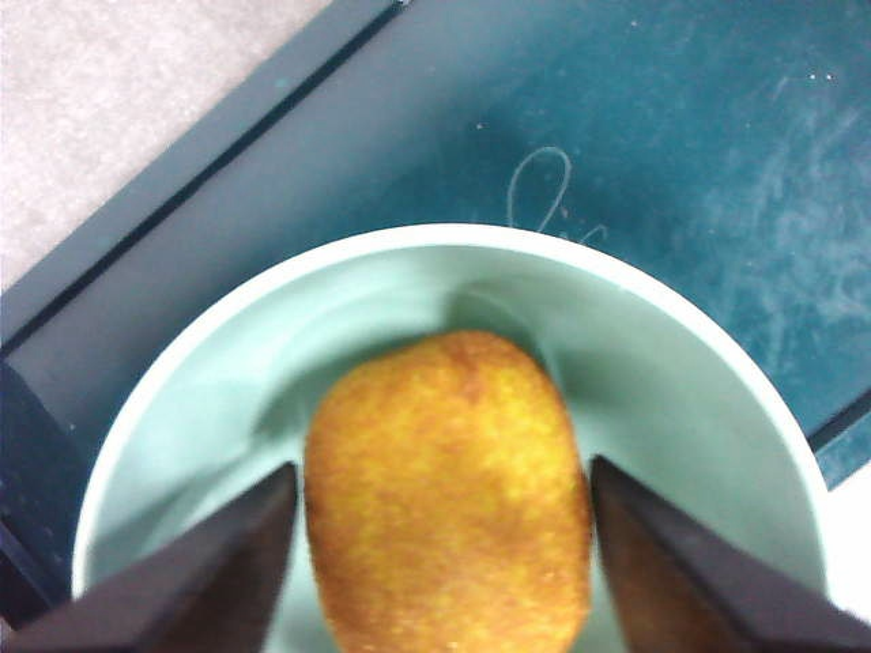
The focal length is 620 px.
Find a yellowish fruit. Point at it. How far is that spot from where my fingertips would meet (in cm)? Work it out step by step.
Where the fingertips would meet: pixel (450, 475), depth ≈ 12.3 cm
Yellowish fruit: pixel (449, 497), depth ≈ 10.4 cm
Ahead = object depth − fingertip depth = 10.4 − 12.3 = -1.9 cm
Right of the fingertips ≈ 0.0 cm
Down from the fingertips ≈ -0.1 cm
Distance = √(ahead² + right² + down²) = √((-1.9)² + 0.0² + (-0.1)²) = 1.9 cm
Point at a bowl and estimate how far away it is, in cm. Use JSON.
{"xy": [681, 369], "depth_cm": 10.8}
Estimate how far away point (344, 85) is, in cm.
15.3
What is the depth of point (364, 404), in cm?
11.1
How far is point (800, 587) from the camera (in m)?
0.08
